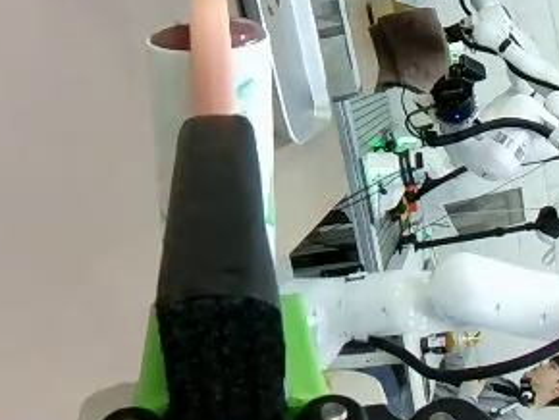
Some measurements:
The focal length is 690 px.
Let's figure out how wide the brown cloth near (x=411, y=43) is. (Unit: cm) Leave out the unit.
11.4
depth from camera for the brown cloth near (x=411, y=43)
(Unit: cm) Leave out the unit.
107.7
